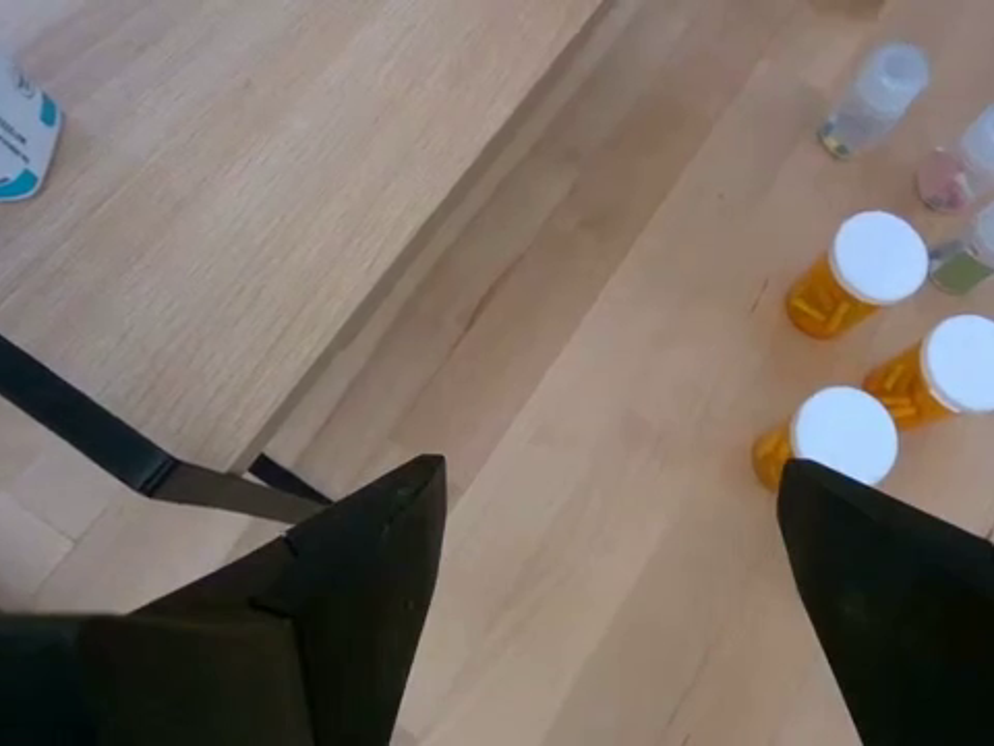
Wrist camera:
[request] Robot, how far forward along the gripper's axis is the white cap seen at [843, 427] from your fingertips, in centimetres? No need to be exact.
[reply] approx. 16 cm
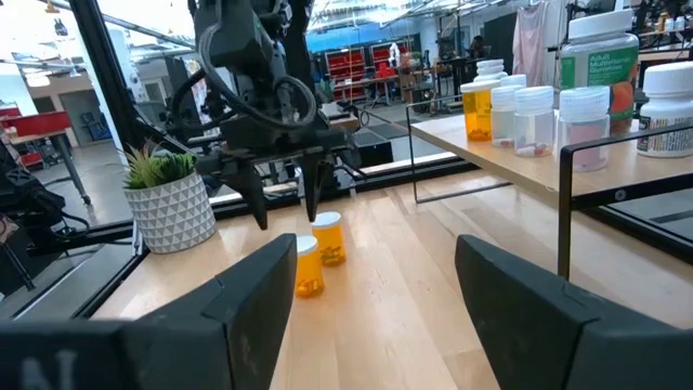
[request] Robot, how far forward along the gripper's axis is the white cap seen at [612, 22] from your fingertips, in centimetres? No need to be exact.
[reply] approx. 27 cm
